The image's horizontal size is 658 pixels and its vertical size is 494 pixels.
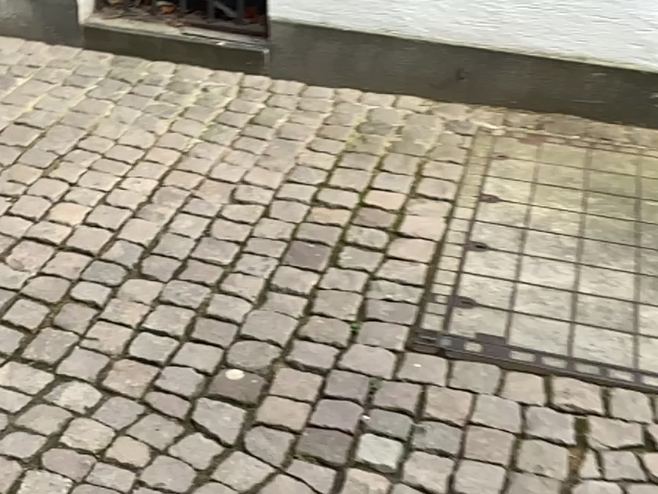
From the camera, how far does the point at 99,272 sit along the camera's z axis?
2.89 metres

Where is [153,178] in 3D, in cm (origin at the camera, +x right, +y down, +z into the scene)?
(-46, -18, 329)

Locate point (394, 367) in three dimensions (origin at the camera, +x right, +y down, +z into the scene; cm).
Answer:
(13, 25, 264)

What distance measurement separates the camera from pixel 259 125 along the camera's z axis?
11.8 ft

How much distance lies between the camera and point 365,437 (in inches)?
96.1

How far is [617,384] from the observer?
2.62 metres

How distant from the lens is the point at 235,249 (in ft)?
9.92

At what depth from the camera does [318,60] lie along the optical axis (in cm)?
386

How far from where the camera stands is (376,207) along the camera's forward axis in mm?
3223

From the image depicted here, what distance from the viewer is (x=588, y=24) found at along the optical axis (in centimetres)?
365

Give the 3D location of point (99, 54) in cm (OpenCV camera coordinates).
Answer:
(-73, -61, 394)

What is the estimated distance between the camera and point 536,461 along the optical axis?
241 centimetres
